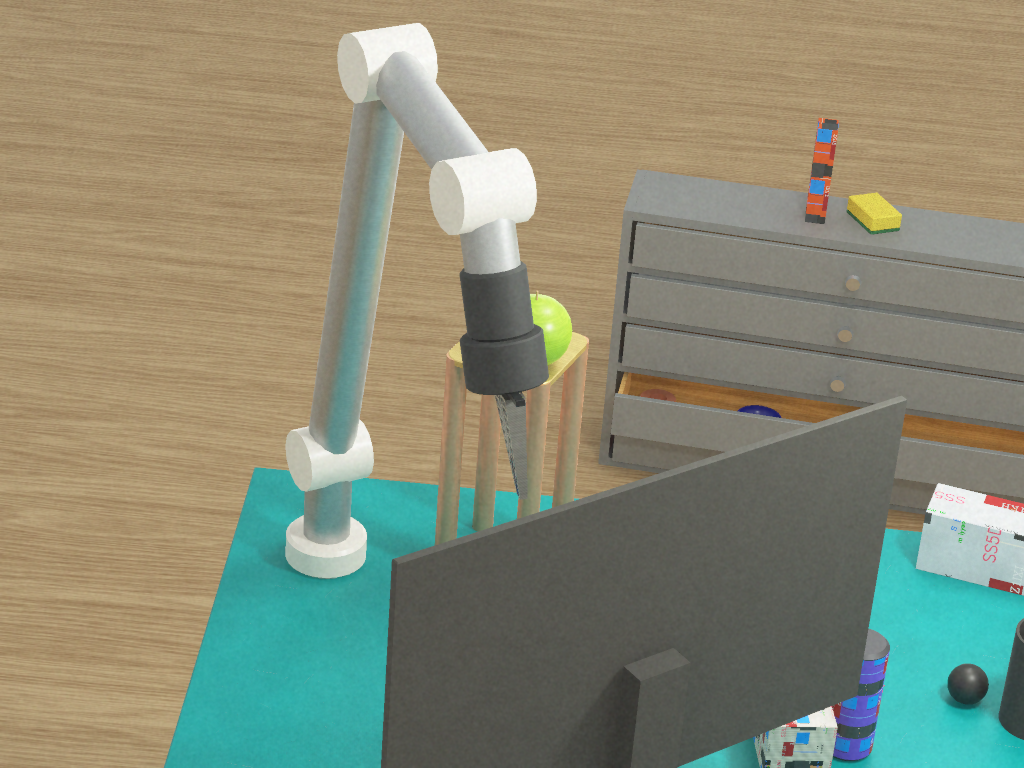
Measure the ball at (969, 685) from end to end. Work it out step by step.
True span ≈ 4.2 cm
Opposite edges: (953, 669), (982, 698)
Span in pixels = √((982 - 953)² + (698 - 669)²) = 41 px
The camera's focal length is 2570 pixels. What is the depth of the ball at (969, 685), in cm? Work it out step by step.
Depth = focal length · true span / span in pixels = 2570 · 4.2 / 41 = 263.3 cm
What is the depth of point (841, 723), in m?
2.575
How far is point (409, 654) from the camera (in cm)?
208.2
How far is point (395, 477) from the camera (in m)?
4.637
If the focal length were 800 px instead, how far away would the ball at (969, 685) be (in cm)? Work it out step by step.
Depth = focal length · true span / span in pixels = 800 · 4.2 / 41 = 82.0 cm
